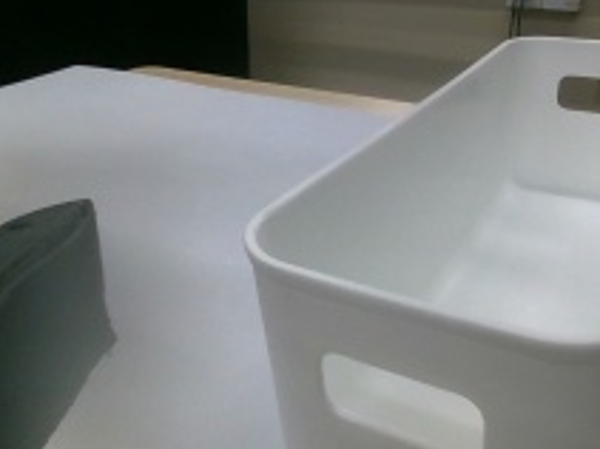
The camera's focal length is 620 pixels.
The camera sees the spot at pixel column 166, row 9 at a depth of 5.2 feet.
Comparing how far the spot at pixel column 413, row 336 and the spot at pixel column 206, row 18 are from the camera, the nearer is the spot at pixel column 413, row 336.
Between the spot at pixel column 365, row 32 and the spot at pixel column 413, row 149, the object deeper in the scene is the spot at pixel column 365, row 32.
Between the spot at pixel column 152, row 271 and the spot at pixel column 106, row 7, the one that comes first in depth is the spot at pixel column 152, row 271.
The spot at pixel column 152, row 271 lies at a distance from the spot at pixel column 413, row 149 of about 0.5 feet.
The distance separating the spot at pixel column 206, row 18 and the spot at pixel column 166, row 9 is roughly 0.4 feet.
